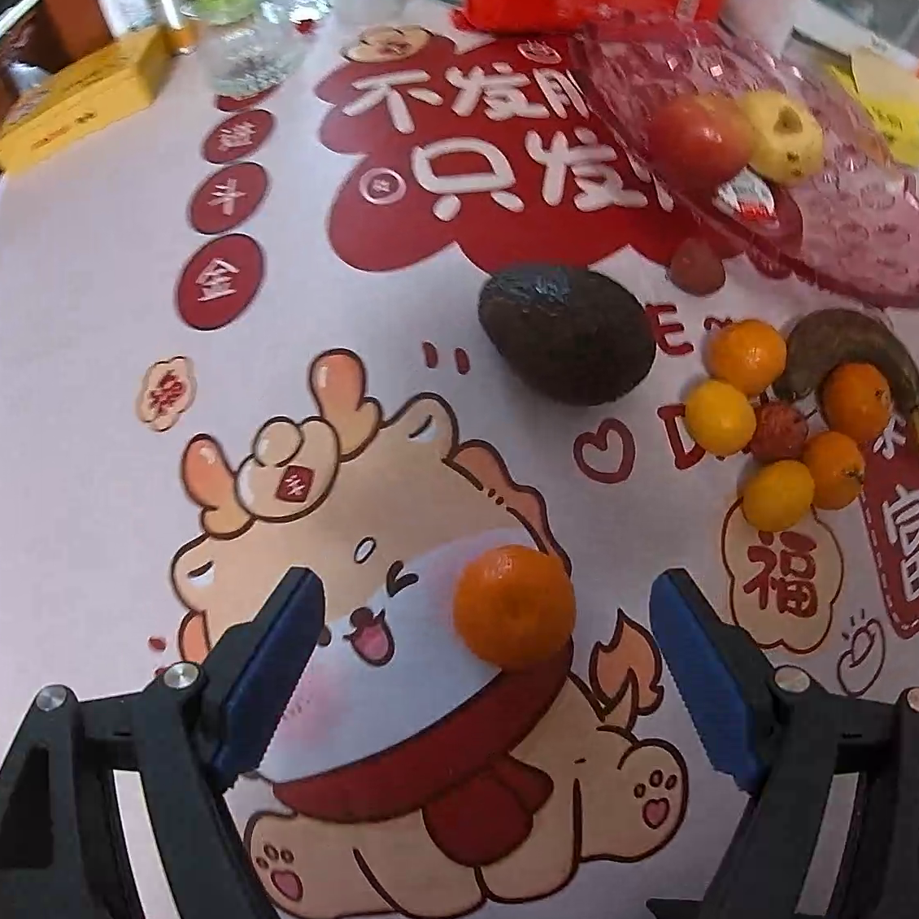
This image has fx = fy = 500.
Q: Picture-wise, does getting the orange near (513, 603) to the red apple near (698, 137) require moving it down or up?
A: up
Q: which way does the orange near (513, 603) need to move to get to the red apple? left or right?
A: right
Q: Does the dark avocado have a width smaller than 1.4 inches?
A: no
